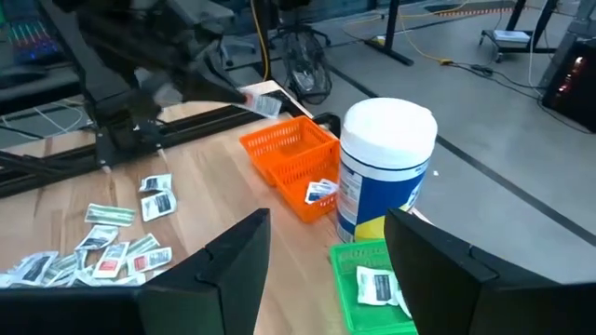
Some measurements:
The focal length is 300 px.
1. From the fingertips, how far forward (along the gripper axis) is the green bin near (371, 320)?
19.0 cm
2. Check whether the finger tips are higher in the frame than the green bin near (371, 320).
yes
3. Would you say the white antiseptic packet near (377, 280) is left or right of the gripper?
right
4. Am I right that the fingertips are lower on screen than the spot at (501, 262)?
no
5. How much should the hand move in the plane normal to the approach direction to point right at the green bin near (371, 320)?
7.7 cm right, 25.8 cm down
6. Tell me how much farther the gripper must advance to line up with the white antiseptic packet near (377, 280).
23.2 cm
